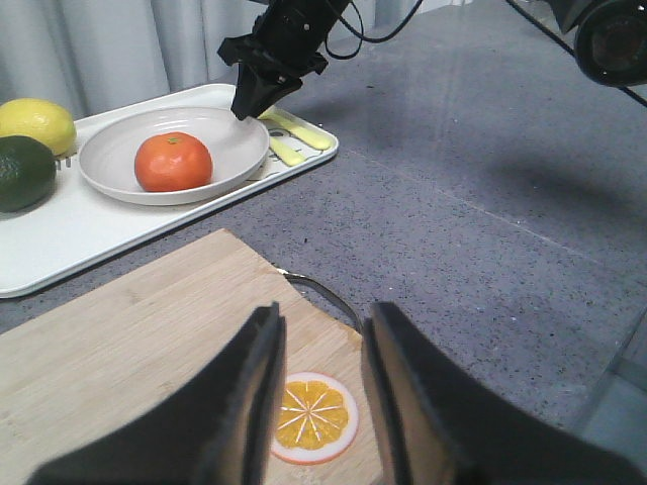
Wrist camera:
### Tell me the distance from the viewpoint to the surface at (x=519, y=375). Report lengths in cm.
The surface at (x=519, y=375) sits about 33.3cm away.

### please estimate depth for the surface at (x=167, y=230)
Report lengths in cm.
Its depth is about 45.9cm.

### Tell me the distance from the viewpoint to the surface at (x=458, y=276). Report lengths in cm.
About 41.0cm.

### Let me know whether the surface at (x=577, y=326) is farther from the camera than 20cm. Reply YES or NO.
YES

